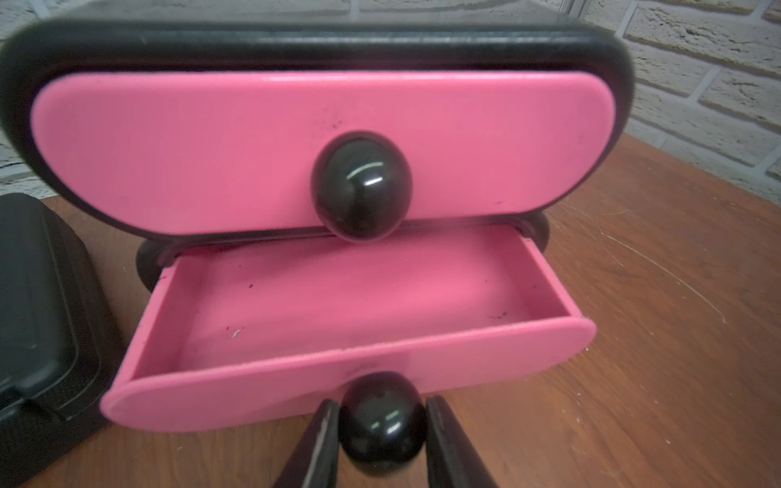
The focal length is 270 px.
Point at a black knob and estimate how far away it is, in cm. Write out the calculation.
Location: (362, 175)
Endpoints: (311, 186), (411, 186)
Apparent span = 411 − 311 = 100 px
Real span ≈ 2.8 cm
Distance from the camera = focal length × real span / apparent span = 270 × 2.8 / 100 = 7.6 cm
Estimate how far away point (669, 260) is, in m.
0.27
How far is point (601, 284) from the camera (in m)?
0.25
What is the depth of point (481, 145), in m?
0.09
